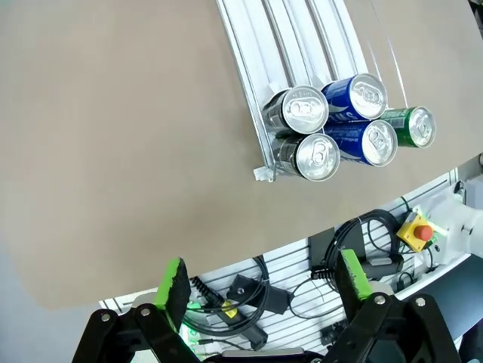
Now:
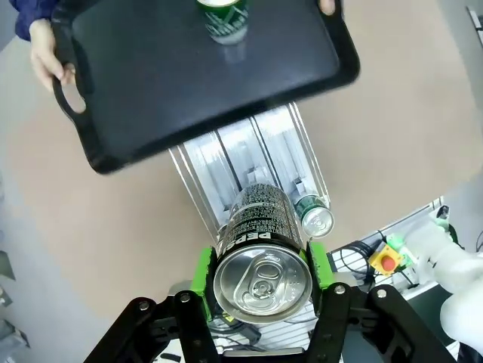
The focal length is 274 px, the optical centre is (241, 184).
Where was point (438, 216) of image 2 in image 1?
[455, 191]
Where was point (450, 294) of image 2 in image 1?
[463, 279]
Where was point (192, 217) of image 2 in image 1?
[222, 138]
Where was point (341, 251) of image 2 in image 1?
[369, 223]
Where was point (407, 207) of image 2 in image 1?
[451, 161]
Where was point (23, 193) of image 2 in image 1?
out of view
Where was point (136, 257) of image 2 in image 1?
[120, 202]
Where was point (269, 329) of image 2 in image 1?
[276, 328]
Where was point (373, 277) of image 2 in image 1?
[400, 255]
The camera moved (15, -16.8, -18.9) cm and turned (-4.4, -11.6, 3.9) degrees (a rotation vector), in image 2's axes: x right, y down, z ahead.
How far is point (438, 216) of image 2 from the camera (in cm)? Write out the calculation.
Same point in image 1: (455, 191)
Lens distortion: too large to triangulate
Depth by eye ≈ 69.5 cm
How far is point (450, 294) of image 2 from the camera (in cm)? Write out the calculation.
Same point in image 1: (463, 279)
Lens distortion: too large to triangulate
Depth by eye ≈ 71.0 cm
